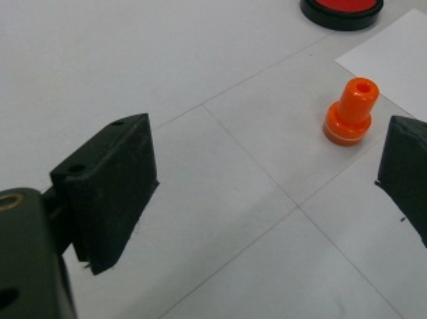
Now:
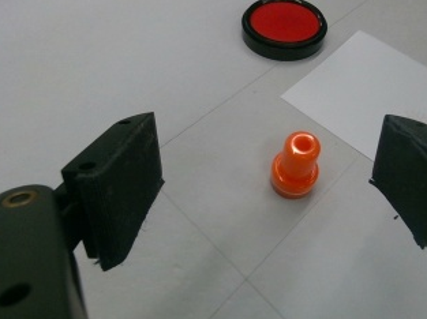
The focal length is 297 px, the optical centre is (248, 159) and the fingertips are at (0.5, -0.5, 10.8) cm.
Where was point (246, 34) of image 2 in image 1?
[304, 2]
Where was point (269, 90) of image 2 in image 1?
[324, 54]
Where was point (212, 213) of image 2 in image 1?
[268, 149]
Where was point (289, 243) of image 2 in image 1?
[340, 182]
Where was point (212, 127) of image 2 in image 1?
[269, 80]
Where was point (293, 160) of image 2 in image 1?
[352, 102]
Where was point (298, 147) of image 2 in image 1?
[358, 89]
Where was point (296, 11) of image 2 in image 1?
out of view
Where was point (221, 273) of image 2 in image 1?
[275, 198]
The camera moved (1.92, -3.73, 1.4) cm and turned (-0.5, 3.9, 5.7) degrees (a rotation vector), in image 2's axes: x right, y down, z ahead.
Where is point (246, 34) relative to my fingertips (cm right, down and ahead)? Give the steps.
Match in image 1: (304, 2)
Lens distortion: small
Corrected for the turn = (304, 2) rotated by (0.5, -3.9, -5.7) degrees = (268, -4)
Parallax in y = -4 - 34 = -38 px
Pixels from centre = -4 - 159 = -163 px
Depth = (focal length * move down - pixels from centre * move ahead) / parallax = (297 * (-3.73) - (-163) * 1.4) / (-38) = (-1107.81 - (-228.2)) / (-38) = -879.61 / (-38) = 23.1 cm
Right of the camera = (x - centre x) * depth / focal length = (246 - 248) * 23.1 / 297 = -0.2 cm
Down from the camera = (y - centre y) * depth / focal length = (34 - 159) * 23.1 / 297 = -9.7 cm
From the fingertips = (right, down, depth) - fingertips = (-0.2, -9.7, 23.1) - (0.5, -0.5, 10.8) = (-0.7, -9.2, 12.3) cm
Between the fingers? no
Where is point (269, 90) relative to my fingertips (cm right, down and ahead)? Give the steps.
Match in image 1: (324, 54)
Lens distortion: small
Corrected for the turn = (324, 54) rotated by (0.5, -3.9, -5.7) degrees = (292, 47)
Parallax in y = 47 - 90 = -43 px
Pixels from centre = 47 - 159 = -112 px
Depth = (focal length * move down - pixels from centre * move ahead) / parallax = (297 * (-3.73) - (-112) * 1.4) / (-43) = (-1107.81 - (-156.8)) / (-43) = -951.01 / (-43) = 22.1 cm
Right of the camera = (x - centre x) * depth / focal length = (269 - 248) * 22.1 / 297 = 1.6 cm
Down from the camera = (y - centre y) * depth / focal length = (90 - 159) * 22.1 / 297 = -5.1 cm
From the fingertips = (right, down, depth) - fingertips = (1.6, -5.1, 22.1) - (0.5, -0.5, 10.8) = (1.1, -4.6, 11.3) cm
Between the fingers? no
